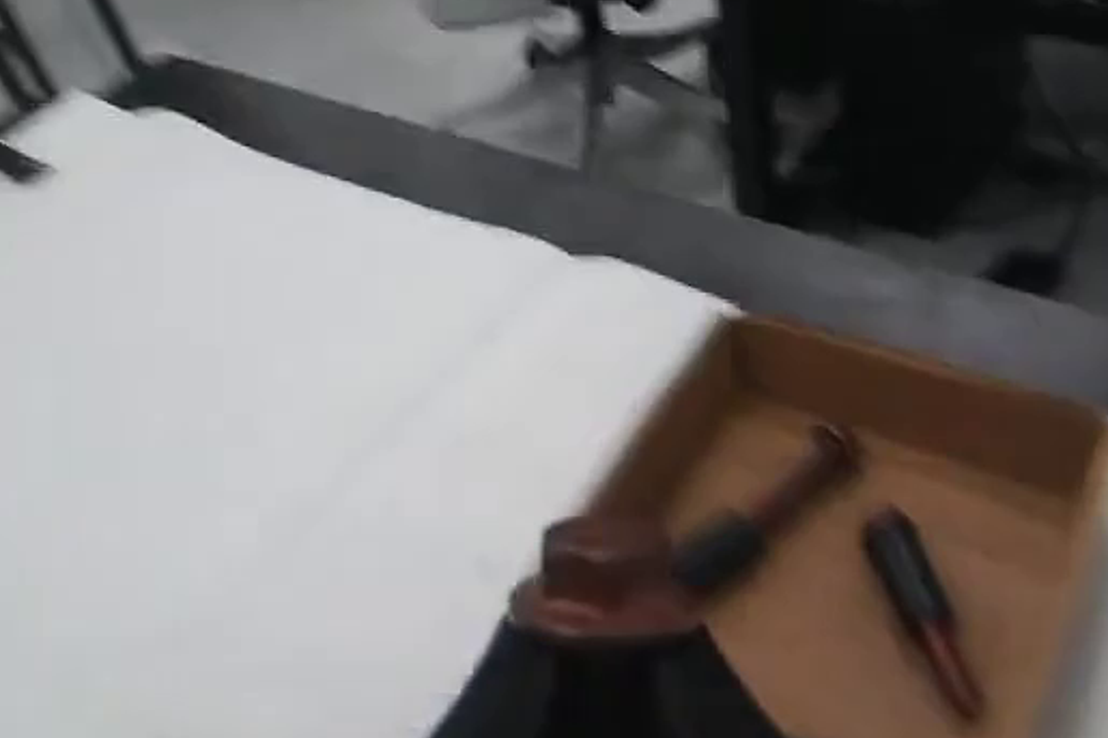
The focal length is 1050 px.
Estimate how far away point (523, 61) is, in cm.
222.5
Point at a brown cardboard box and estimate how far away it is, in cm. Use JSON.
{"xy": [997, 467], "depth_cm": 40.4}
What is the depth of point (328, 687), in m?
0.380
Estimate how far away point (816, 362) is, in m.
0.425
